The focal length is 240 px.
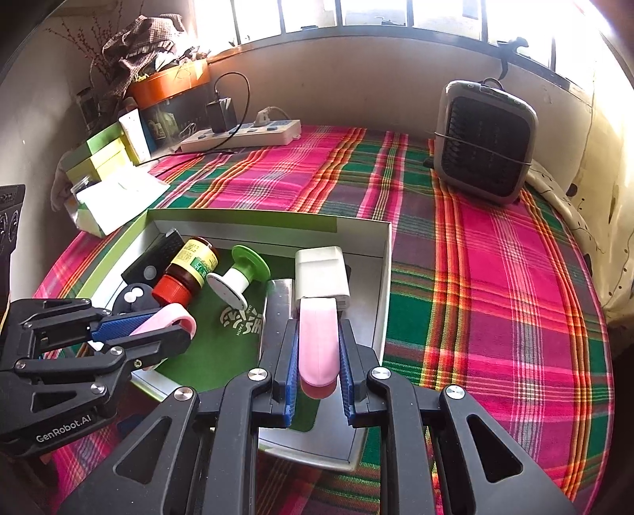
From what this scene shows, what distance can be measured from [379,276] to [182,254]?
0.145 meters

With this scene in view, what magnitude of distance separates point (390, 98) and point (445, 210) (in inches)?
11.92

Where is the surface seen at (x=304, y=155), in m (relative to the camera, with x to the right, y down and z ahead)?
(-0.015, -0.161, 0.329)

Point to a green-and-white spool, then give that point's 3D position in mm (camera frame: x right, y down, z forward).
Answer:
[237, 277], at (-49, 7, 148)

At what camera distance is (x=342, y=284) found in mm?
146

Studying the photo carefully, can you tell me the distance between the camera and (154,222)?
0.733 feet

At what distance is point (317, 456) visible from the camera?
0.097 metres

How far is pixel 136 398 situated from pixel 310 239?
0.180 metres

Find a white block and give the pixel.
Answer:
(321, 273)

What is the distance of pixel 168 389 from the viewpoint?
0.123 metres

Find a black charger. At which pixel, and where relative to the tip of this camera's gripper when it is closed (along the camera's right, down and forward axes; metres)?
[221,115], offset (-0.178, -0.320, 0.244)

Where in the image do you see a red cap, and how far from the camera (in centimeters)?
(173, 290), 14.6 centimeters

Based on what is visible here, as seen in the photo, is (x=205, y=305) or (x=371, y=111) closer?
(x=205, y=305)

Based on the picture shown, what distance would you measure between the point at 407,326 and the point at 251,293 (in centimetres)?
11.0

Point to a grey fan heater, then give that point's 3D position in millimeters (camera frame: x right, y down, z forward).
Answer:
(483, 138), at (177, -134, 186)

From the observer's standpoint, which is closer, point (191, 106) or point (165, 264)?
point (165, 264)

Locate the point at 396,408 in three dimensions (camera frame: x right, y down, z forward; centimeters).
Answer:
(2.4, 4.3, 6.1)

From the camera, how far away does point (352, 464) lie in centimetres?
7.1

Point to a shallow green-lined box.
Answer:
[380, 277]

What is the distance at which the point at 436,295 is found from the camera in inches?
6.23

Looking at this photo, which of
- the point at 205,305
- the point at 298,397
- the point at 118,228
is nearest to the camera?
the point at 298,397

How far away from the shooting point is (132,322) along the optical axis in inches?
4.55

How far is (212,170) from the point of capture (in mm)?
332
